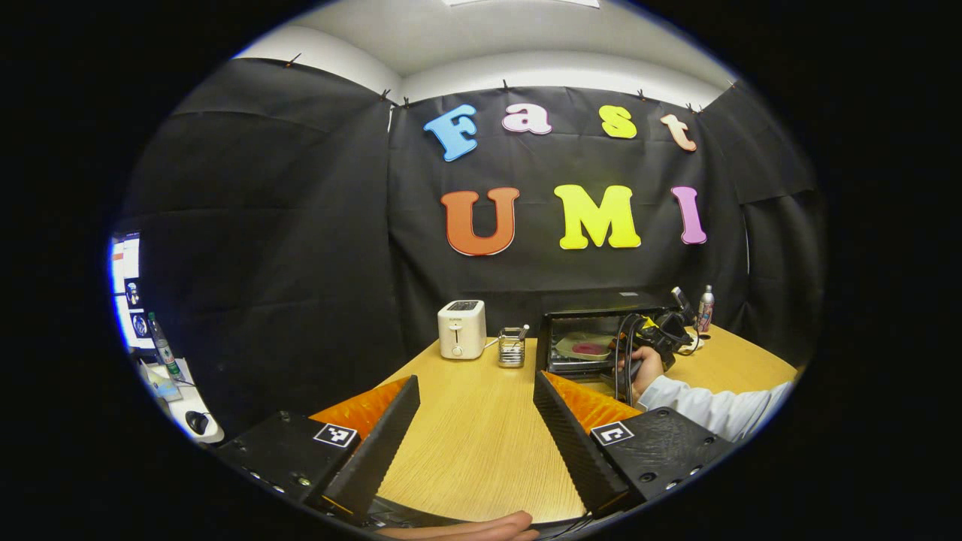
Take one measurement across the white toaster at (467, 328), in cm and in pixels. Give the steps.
True size ≈ 12.6 cm
Opposite edges: (439, 330), (485, 328)
Apparent size = sqrt((485 - 439)^2 + (330 - 328)^2) = 46 px
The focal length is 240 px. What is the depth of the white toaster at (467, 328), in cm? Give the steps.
Depth = focal length * true size / apparent size = 240 * 12.6 / 46 = 65.7 cm
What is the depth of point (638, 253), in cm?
75.9
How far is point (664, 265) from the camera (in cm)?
72.8
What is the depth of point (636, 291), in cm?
75.8
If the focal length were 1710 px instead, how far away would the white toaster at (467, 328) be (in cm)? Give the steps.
Depth = focal length * true size / apparent size = 1710 * 12.6 / 46 = 468.4 cm
